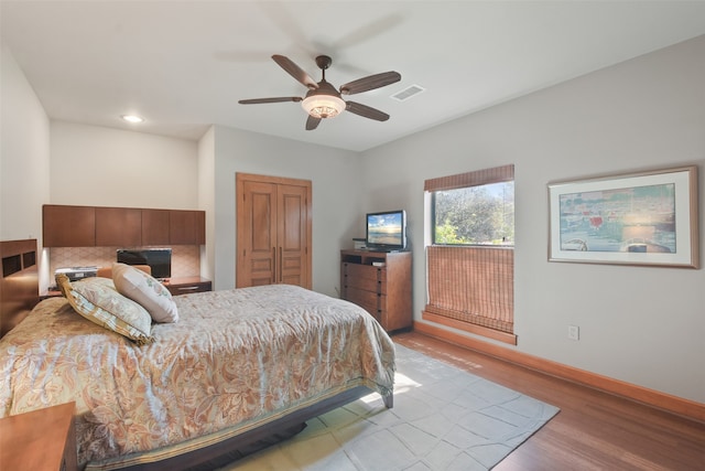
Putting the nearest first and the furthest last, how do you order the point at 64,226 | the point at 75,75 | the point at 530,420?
the point at 530,420
the point at 75,75
the point at 64,226

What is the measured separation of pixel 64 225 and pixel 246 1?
332cm

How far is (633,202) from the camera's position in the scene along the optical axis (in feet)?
8.05

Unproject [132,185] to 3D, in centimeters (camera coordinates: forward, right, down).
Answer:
(410, -294, -66)

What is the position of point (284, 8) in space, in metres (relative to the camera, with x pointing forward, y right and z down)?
(1.90, -0.42, -1.41)

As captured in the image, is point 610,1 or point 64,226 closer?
point 610,1

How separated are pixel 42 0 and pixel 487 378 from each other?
167 inches

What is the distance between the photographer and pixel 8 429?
101 centimetres

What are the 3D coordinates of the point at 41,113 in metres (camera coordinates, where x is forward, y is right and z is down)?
(3.20, -3.24, -1.27)

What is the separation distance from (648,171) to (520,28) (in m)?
1.51

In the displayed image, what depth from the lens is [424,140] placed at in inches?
164

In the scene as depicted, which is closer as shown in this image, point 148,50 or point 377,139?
point 148,50

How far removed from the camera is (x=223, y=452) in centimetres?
167

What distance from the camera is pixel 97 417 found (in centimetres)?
134

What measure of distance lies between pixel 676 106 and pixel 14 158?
5.02 meters

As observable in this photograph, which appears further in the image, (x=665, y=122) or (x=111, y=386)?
(x=665, y=122)

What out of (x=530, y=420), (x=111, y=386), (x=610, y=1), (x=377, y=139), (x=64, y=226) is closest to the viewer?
(x=111, y=386)

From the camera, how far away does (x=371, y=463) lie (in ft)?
5.90

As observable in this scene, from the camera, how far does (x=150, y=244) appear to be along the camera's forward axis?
393 cm

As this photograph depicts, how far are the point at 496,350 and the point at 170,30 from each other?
408cm

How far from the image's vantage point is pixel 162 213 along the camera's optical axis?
398 cm

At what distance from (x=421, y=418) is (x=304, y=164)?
11.9 ft

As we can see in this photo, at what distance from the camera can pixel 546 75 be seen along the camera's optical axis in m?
2.72
